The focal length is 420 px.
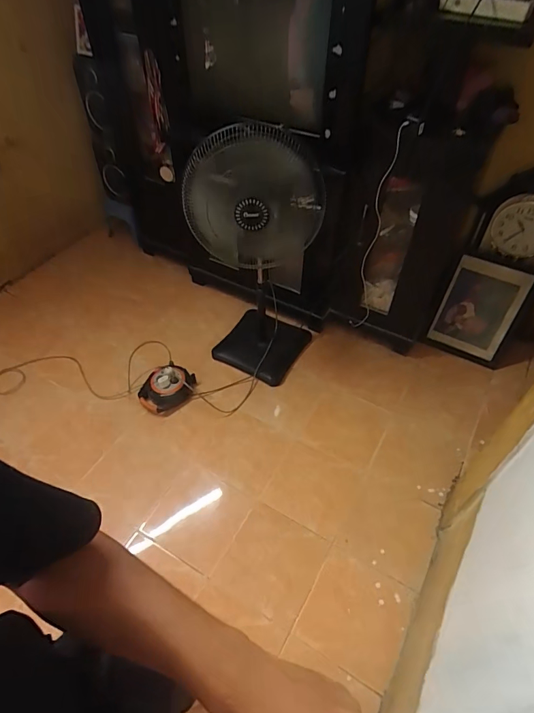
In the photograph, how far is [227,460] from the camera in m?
1.59

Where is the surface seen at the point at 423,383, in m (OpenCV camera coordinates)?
(0.672, 0.115, 1.817)

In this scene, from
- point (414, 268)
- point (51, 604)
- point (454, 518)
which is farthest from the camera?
point (414, 268)

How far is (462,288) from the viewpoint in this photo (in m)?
1.85

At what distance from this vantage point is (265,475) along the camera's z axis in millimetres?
1553

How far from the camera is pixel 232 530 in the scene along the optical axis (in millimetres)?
1473

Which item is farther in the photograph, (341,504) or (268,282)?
(268,282)

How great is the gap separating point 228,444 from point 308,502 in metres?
0.37

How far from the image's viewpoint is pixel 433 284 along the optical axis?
1.89 m

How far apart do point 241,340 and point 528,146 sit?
1310 mm

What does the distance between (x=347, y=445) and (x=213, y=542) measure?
59.5 cm

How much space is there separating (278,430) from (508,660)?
1.10 metres

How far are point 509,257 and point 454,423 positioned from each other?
72.0 cm

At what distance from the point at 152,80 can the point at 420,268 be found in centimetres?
127.2

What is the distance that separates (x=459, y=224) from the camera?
173.6 cm

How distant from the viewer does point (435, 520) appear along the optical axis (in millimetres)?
1422

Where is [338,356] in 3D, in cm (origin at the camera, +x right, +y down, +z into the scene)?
(31.8, 0.2, 189.6)

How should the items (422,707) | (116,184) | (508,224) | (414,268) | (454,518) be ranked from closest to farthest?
(422,707) → (454,518) → (508,224) → (414,268) → (116,184)

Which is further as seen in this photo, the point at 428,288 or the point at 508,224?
the point at 428,288

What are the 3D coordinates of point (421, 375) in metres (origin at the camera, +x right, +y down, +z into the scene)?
(0.673, 0.084, 1.845)

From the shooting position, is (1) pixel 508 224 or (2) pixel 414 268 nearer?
(1) pixel 508 224

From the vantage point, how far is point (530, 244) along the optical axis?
5.578ft

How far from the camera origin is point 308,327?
6.519ft
